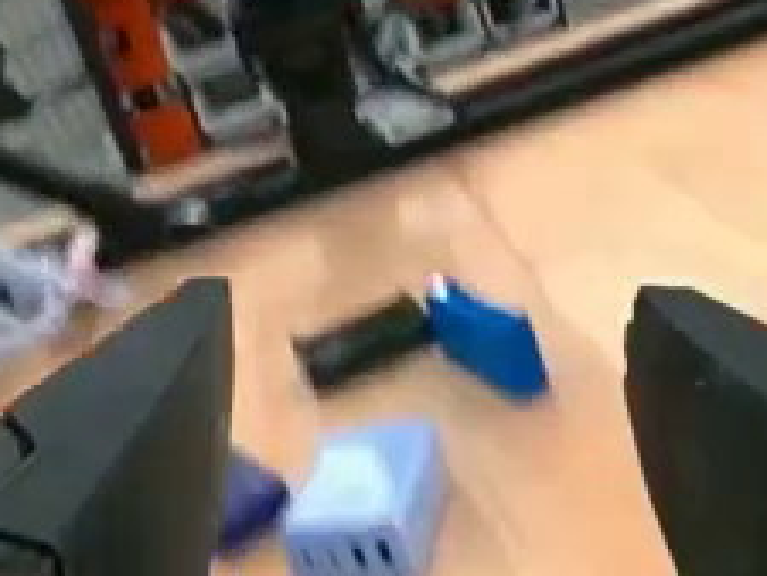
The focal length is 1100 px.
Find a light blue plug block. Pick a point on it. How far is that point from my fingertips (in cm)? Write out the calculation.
Where the fingertips would meet: at (423, 315), depth ≈ 10.9 cm
Light blue plug block: at (363, 516), depth ≈ 36.3 cm
Forward = object depth - fingertip depth = 36.3 - 10.9 = 25.4 cm
Right of the fingertips ≈ 0.5 cm
Down from the fingertips ≈ 11.0 cm
Straight-line distance = sqrt(forward^2 + right^2 + down^2) = sqrt(25.4^2 + 0.5^2 + 11.0^2) = 27.7 cm
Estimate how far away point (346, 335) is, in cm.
51.7
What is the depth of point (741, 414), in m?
0.08
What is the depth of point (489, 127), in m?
0.75
